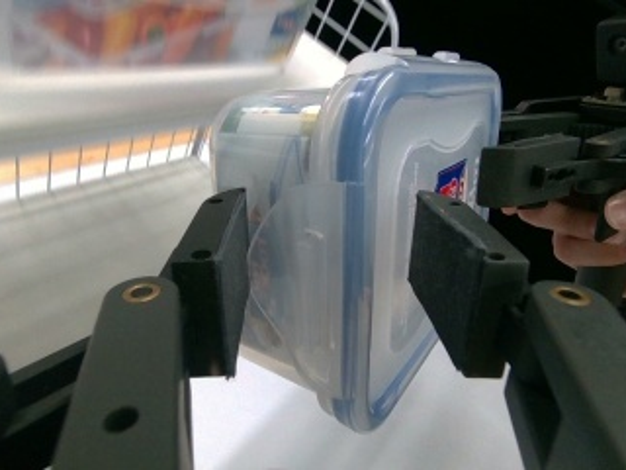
[request] How far away does the surface at (120, 232) sit from the point where this was shot?
[reply] 0.369 m, roughly.
[request] How far from the camera would you say the surface at (51, 433) is?
[reply] 0.063 m, roughly.
[request] Answer this for the image: the surface at (296, 284) closer to the camera than the surface at (458, 112)? True or false?
[reply] true
[request] Which is nearest the camera out of the surface at (239, 224) and the surface at (159, 306)?
[reply] Pretty sure it's the surface at (159, 306).
[request] Checking: how far is the surface at (159, 306) from the surface at (51, 433)?
[reply] Approximately 0.024 m.
[request] Find the real distance, not the image one, between the surface at (120, 232) and the surface at (239, 224).
[reply] That's roughly 0.306 m.
[request] camera to the surface at (378, 175) distance pls
[reply] About 0.106 m from the camera.
